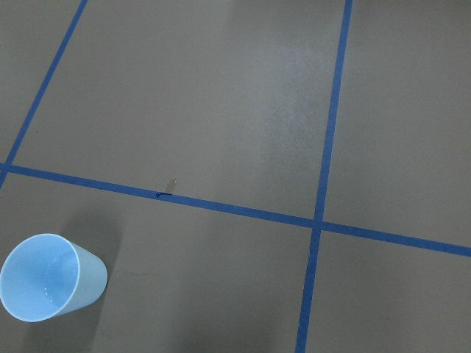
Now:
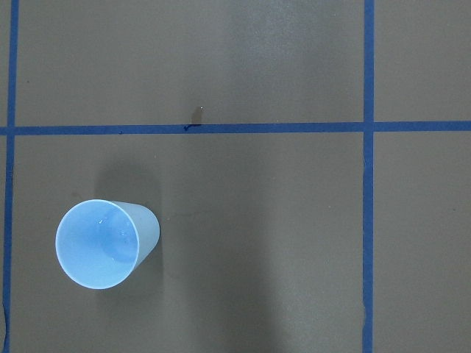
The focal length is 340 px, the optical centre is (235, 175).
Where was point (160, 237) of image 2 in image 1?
[104, 292]
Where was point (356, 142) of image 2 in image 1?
[305, 236]
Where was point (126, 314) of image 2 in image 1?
out of view
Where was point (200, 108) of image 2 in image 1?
[175, 180]
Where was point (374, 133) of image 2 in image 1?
[322, 231]
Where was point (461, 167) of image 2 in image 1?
[397, 278]
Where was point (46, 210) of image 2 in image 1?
[8, 244]
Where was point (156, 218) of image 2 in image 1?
[106, 271]
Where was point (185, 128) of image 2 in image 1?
[157, 195]
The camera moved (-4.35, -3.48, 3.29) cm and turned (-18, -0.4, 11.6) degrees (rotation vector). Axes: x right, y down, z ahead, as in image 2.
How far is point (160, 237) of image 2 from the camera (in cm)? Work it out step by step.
In image 1: (104, 292)
Lens distortion: small
Corrected for the turn = (104, 292) rotated by (18, 0.4, -11.6) degrees = (129, 203)
Parallax in y = 203 - 237 = -34 px
Pixels from centre = 203 - 175 = 28 px
Depth = (focal length * move down - pixels from centre * move ahead) / parallax = (340 * (-3.48) - 28 * 3.29) / (-34) = (-1183.2 - 92.12) / (-34) = -1275.32 / (-34) = 37.5 cm
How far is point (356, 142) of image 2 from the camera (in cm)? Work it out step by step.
In image 1: (305, 236)
Lens distortion: small
Corrected for the turn = (305, 236) rotated by (18, 0.4, -11.6) degrees = (307, 113)
Parallax in x = 307 - 356 = -49 px
Pixels from centre = 307 - 235 = 72 px
Depth = (focal length * move right - pixels from centre * move ahead) / parallax = (340 * (-4.35) - 72 * 3.29) / (-49) = (-1479 - 236.88) / (-49) = -1715.88 / (-49) = 35.0 cm
